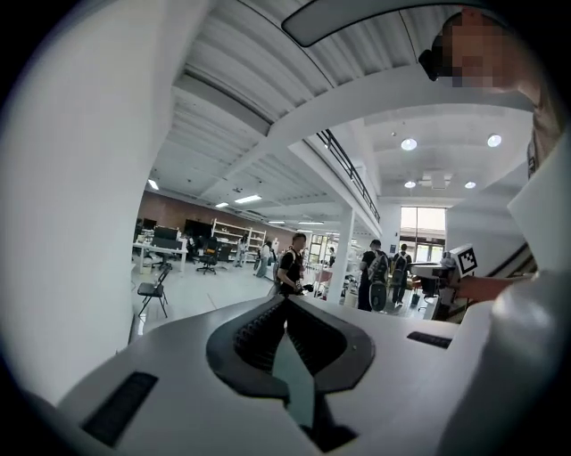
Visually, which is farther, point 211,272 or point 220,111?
point 211,272

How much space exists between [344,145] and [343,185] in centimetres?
271.2

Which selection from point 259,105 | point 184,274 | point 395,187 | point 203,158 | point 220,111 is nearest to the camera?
point 220,111

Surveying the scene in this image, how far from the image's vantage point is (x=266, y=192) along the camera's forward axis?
3.906 m

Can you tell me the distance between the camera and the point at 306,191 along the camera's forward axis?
11.122ft

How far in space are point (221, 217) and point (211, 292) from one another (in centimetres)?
318.8

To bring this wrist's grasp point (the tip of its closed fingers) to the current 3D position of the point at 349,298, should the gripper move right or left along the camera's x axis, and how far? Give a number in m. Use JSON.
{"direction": "right", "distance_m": 1.432}

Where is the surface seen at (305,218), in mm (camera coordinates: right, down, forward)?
(821, -440, 5421)

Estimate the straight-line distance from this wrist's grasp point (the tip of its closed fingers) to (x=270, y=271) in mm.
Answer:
5460

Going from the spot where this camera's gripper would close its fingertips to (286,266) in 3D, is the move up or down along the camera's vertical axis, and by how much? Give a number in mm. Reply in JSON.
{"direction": "down", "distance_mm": 460}

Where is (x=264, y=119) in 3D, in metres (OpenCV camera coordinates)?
(-0.246, -1.300, 1.323)

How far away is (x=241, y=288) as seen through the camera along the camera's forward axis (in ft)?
12.080

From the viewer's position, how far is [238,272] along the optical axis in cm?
525.4

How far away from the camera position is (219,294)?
292.7 centimetres

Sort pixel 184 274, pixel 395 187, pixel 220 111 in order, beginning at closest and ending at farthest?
1. pixel 220 111
2. pixel 184 274
3. pixel 395 187

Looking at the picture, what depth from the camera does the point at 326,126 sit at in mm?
1046

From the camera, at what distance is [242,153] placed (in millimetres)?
2107

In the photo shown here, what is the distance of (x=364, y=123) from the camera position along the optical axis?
3.725 metres

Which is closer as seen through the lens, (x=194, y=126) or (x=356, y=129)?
(x=194, y=126)

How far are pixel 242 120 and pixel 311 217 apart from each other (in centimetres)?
448.5

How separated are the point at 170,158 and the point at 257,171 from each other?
1.997 metres

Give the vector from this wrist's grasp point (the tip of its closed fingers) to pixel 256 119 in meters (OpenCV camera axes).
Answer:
(-0.333, -1.295, 1.145)

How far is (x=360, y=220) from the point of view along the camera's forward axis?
384.1 cm

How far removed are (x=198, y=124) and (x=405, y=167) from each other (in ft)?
25.949

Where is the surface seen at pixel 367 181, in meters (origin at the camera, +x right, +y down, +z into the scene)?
(3.550, -2.103, 5.152)

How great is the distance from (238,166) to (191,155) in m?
1.103

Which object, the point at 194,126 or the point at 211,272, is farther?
the point at 211,272
